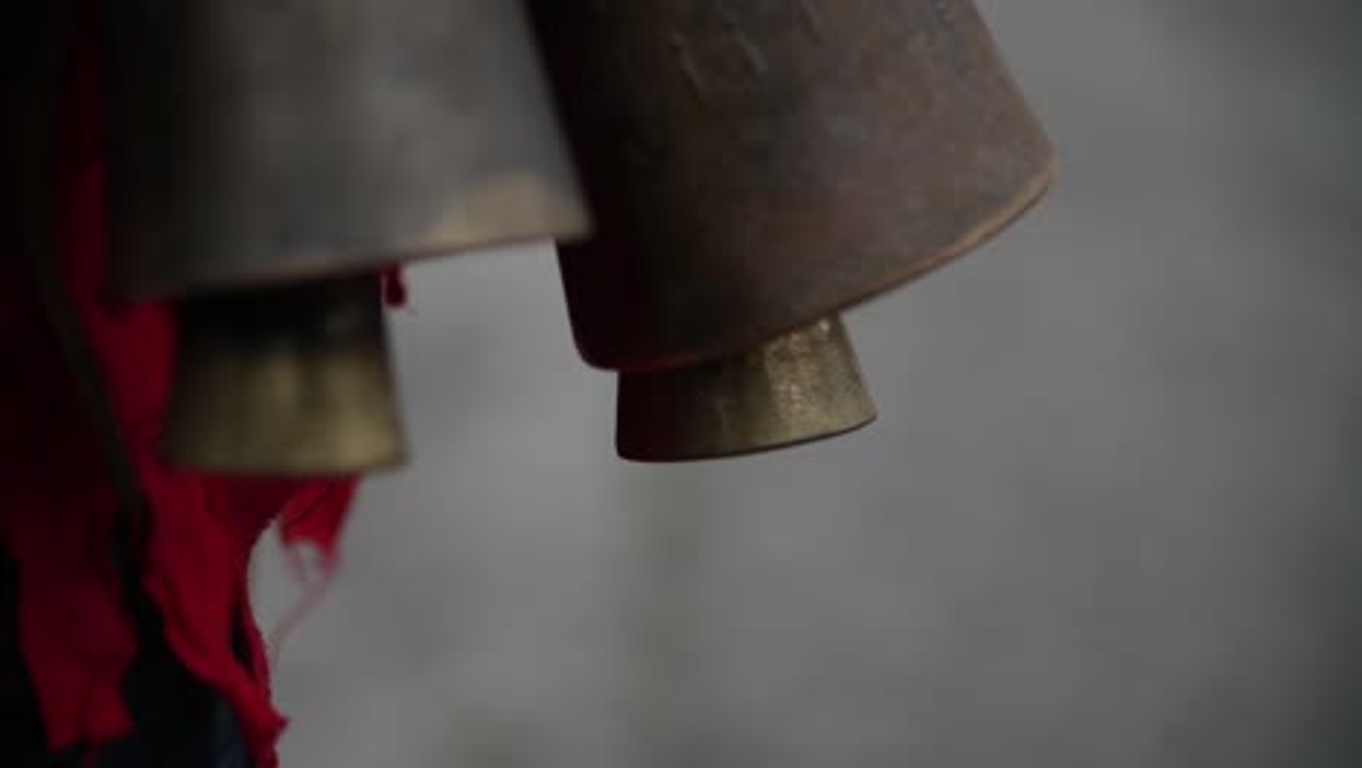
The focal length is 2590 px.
Find the distance between the bell at (x=746, y=400) and the camera. Measure in mm. A rough figure will do. Roughly 623mm from the viewpoint.
